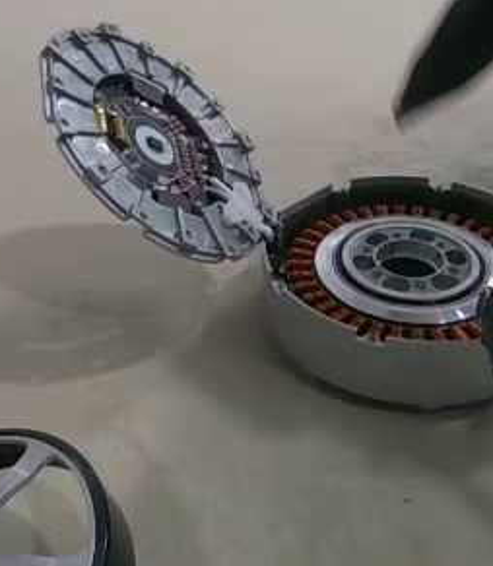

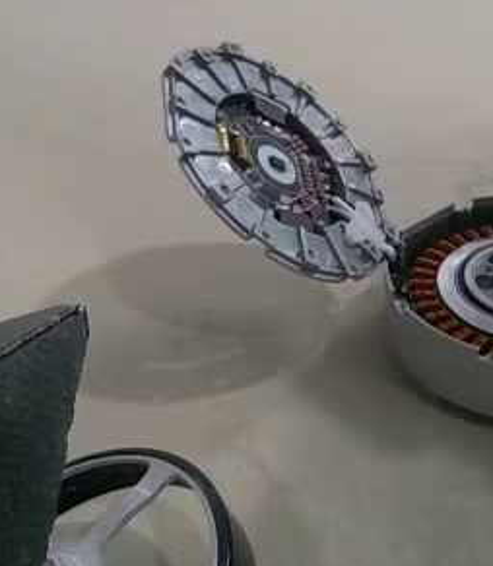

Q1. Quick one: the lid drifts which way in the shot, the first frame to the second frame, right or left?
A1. right

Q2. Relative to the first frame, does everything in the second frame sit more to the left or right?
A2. right

